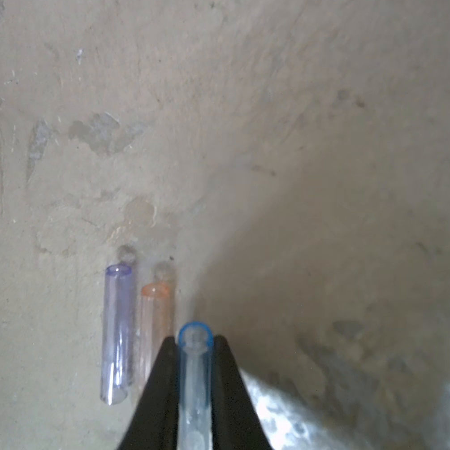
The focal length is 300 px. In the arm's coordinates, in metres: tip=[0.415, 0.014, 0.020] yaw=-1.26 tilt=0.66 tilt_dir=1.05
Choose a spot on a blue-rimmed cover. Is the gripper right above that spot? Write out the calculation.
Blue-rimmed cover: at (196, 382)
Going straight down, the gripper lands at: (197, 351)
Error right in the image ≈ -0.001 m
Error up in the image ≈ -0.010 m
Image right, in the arm's axes = (cos(yaw), sin(yaw)) = (cos(-1.26), sin(-1.26)) = (0.306, -0.952)
Image up, in the arm's axes = (-sin(yaw), cos(yaw)) = (0.952, 0.306)
Move = error right × image right + error up × image up = -0.001 × (0.306, -0.952) + (-0.010) × (0.952, 0.306) = (-0.010, -0.002) m
New position = tip + move = (0.415, 0.014) + (-0.010, -0.002) = (0.405, 0.012) m
Distance to move = √((-0.010)² + (-0.002)²) = 0.010 m
Lined up (within 0.02 m)? 0.010 < 0.02, so yes
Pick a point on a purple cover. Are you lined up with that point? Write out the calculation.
Purple cover: at (118, 334)
Going straight down, the gripper lands at: (197, 351)
Error right in the image ≈ -0.039 m
Error up in the image ≈ -0.005 m (measured parallel to the ground, though from here the point appears above the landing spot)
Image right, in the arm's axes = (cos(yaw), sin(yaw)) = (cos(-1.26), sin(-1.26)) = (0.306, -0.952)
Image up, in the arm's axes = (-sin(yaw), cos(yaw)) = (0.952, 0.306)
Move = error right × image right + error up × image up = -0.039 × (0.306, -0.952) + (-0.005) × (0.952, 0.306) = (-0.017, 0.036) m
New position = tip + move = (0.415, 0.014) + (-0.017, 0.036) = (0.398, 0.050) m
Distance to move = √((-0.017)² + 0.036²) = 0.040 m
Lined up (within 0.02 m)? 0.040 ≥ 0.02, so no
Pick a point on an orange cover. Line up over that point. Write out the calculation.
Orange cover: at (156, 321)
Going straight down, the gripper lands at: (197, 351)
Error right in the image ≈ -0.018 m
Error up in the image ≈ 0.005 m
Image right, in the arm's axes = (cos(yaw), sin(yaw)) = (cos(-1.26), sin(-1.26)) = (0.306, -0.952)
Image up, in the arm's axes = (-sin(yaw), cos(yaw)) = (0.952, 0.306)
Move = error right × image right + error up × image up = -0.018 × (0.306, -0.952) + 0.005 × (0.952, 0.306) = (-0.001, 0.019) m
New position = tip + move = (0.415, 0.014) + (-0.001, 0.019) = (0.414, 0.033) m
Distance to move = √((-0.001)² + 0.019²) = 0.019 m
Lined up to begin with (within 0.02 m)? 0.019 < 0.02, so yes
